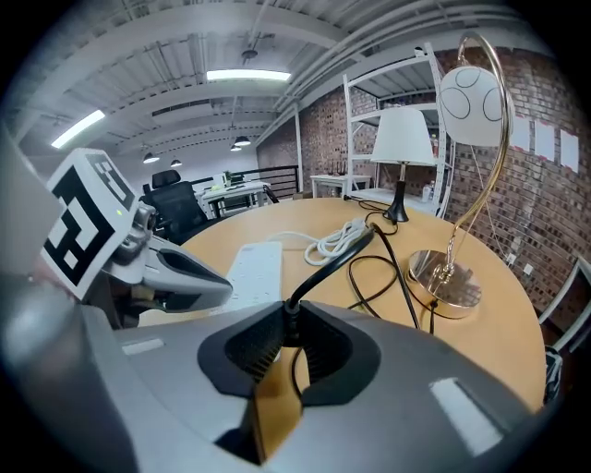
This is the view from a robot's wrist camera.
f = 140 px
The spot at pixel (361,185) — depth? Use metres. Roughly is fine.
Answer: ~1.9 m
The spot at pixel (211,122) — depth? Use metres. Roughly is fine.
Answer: ~2.9 m
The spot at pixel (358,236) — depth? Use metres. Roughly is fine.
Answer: ~0.3 m
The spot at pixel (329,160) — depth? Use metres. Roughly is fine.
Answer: ~2.5 m
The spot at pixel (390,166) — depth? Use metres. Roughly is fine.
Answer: ~1.5 m
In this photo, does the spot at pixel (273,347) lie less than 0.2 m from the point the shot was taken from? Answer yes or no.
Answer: yes
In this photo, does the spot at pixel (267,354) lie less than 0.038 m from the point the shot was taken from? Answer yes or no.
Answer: no
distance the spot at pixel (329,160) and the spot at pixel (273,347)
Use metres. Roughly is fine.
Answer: ~2.9 m
